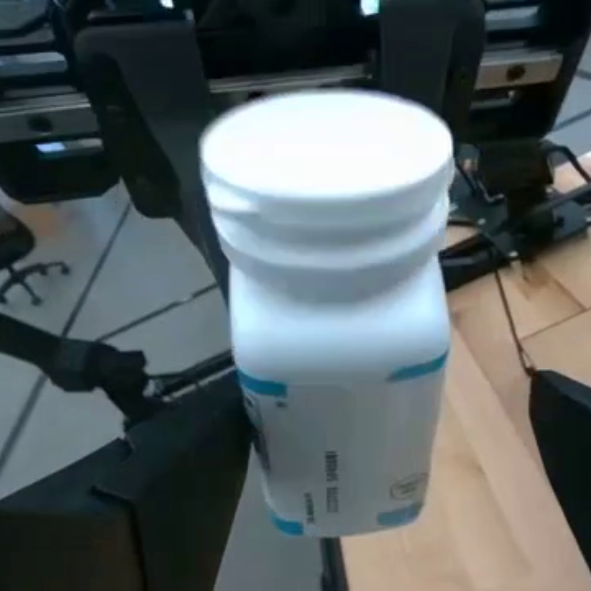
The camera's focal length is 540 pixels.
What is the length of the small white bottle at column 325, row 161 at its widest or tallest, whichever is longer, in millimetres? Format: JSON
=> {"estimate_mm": 85}
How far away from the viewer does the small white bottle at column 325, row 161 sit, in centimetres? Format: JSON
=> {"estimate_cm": 7.2}
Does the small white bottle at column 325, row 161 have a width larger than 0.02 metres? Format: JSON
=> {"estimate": true}
